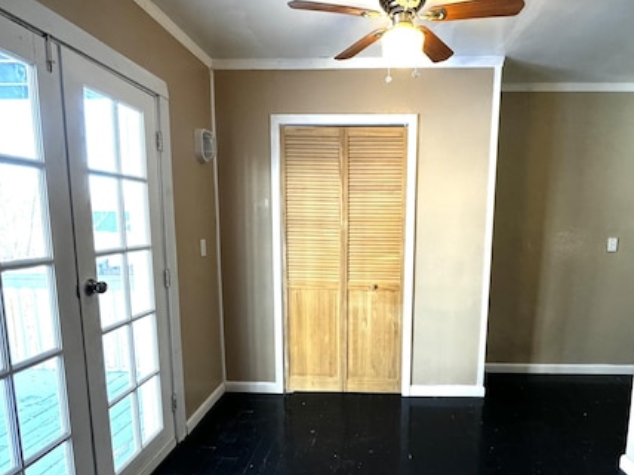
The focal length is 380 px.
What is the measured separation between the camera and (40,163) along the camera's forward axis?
150 cm

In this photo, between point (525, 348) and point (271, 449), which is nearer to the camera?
point (271, 449)

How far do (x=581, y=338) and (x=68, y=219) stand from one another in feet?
11.8

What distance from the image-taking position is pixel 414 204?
8.78 feet

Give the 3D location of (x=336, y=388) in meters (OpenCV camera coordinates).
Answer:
(0.17, 1.18, 2.88)

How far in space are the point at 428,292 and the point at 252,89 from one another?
1.90 meters

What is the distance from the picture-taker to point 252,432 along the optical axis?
2.40m

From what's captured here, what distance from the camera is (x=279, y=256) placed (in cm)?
287

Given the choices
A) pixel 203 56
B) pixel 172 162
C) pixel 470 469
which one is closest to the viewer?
pixel 470 469

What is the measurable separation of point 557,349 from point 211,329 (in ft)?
9.32

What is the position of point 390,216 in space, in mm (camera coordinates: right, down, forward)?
(550, -139, 2750)

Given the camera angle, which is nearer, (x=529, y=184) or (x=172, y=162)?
(x=172, y=162)

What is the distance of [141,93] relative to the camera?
206 cm

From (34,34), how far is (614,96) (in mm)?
3601

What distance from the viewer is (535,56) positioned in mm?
2493

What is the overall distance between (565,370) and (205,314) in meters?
2.99

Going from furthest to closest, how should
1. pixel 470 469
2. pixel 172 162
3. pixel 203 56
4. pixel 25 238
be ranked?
1. pixel 203 56
2. pixel 172 162
3. pixel 470 469
4. pixel 25 238

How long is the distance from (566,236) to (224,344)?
289cm

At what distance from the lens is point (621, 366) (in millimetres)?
2919

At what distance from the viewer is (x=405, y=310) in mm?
2718

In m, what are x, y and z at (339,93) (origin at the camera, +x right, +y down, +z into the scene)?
(0.19, -0.98, 2.76)

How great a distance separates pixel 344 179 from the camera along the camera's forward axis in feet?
9.08
